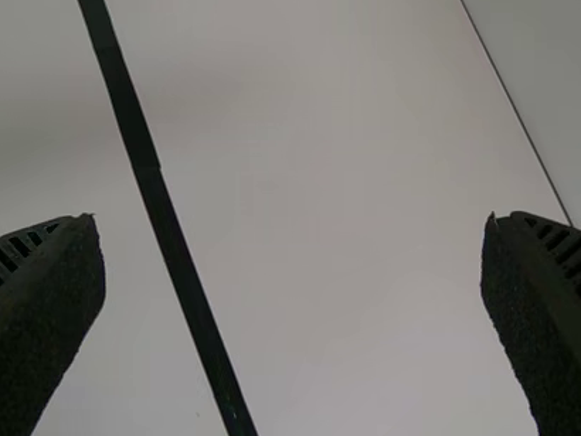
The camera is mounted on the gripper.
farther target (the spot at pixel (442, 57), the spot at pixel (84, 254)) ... the spot at pixel (442, 57)
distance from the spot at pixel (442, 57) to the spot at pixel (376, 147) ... 111 millimeters
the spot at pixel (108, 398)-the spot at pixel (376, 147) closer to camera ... the spot at pixel (108, 398)
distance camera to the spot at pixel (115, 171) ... 414 millimeters
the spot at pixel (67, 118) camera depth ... 418 millimeters
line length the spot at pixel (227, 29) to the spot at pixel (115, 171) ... 148 millimeters
